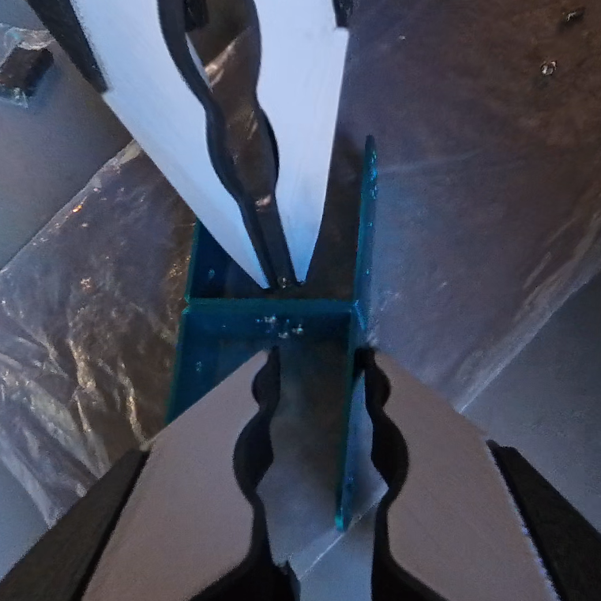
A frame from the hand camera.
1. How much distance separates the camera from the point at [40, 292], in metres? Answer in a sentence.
The point at [40, 292] lies at roughly 0.201 m from the camera.
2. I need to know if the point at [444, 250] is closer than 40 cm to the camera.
yes
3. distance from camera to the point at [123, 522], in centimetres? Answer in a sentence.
In this image, the depth of the point at [123, 522] is roughly 7.3 cm.
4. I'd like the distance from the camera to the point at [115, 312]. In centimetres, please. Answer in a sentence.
The distance between the lens and the point at [115, 312] is 18.9 cm.
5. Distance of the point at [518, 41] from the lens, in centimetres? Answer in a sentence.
In camera coordinates, the point at [518, 41] has a depth of 19.1 cm.
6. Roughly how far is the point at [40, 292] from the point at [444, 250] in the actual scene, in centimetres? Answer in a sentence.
The point at [40, 292] and the point at [444, 250] are 16.1 cm apart.
